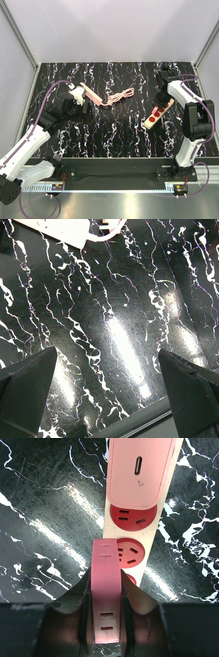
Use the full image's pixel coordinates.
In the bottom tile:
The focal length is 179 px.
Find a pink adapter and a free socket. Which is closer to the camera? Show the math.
Pink adapter: at (140, 470), depth ≈ 8.1 cm
Free socket: at (132, 515), depth ≈ 14.2 cm
Compare the depths: 8.1 < 14.2
Answer: pink adapter
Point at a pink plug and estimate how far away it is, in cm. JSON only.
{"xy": [106, 602], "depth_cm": 10.1}
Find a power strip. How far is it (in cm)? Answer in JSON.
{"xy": [132, 552], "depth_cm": 16.6}
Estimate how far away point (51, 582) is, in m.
0.249
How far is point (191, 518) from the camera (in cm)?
17.6
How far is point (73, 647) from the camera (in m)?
0.069
